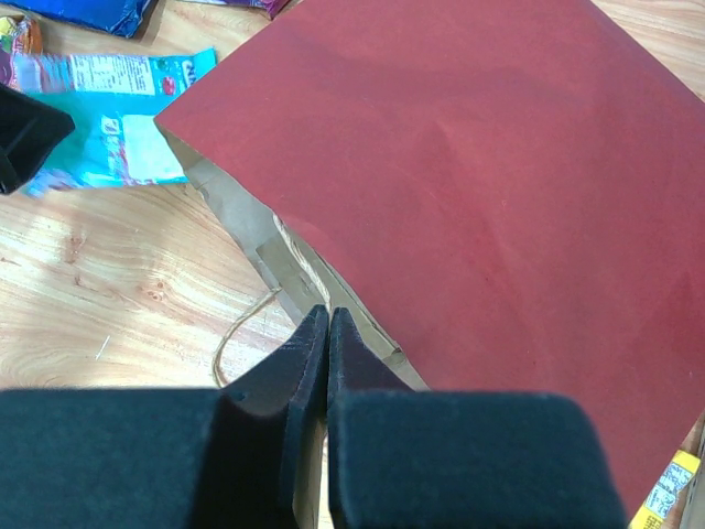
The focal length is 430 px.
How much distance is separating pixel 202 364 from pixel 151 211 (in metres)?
0.147

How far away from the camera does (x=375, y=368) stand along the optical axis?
9.1 centimetres

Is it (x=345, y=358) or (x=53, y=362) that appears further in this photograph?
(x=53, y=362)

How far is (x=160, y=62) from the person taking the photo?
1.261 feet

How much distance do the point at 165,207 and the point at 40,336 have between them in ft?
0.523

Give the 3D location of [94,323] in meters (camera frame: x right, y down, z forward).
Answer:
(-0.227, 0.055, 0.378)

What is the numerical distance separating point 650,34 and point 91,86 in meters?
0.506

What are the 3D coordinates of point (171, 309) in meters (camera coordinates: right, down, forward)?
(-0.157, 0.042, 0.376)

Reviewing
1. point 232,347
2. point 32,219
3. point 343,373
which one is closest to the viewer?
point 343,373

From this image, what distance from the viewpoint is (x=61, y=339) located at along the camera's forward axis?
377 mm

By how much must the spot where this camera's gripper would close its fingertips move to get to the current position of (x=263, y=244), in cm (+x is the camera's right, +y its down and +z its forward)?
(-6.7, -3.5, 22.0)

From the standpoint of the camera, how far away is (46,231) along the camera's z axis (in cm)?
39.4

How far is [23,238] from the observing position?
1.293 ft

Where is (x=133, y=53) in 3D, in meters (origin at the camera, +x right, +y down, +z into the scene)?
(-0.212, -0.205, 0.417)

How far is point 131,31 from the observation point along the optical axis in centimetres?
39.8

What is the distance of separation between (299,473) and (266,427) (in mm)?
17

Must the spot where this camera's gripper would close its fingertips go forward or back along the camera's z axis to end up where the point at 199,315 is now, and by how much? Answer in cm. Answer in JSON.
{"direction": "forward", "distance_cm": 22.4}

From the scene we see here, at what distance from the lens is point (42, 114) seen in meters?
0.291

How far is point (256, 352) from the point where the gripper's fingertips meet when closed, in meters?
0.236

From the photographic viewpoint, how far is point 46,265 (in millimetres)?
389

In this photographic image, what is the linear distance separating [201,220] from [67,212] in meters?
0.129

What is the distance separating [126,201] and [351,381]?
382mm

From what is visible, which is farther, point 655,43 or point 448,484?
point 655,43

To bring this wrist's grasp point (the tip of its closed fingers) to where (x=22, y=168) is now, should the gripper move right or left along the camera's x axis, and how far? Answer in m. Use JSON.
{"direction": "left", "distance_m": 0.212}

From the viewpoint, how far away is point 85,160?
352 millimetres

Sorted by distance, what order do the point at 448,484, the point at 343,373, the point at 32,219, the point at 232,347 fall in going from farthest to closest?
the point at 32,219 → the point at 232,347 → the point at 343,373 → the point at 448,484
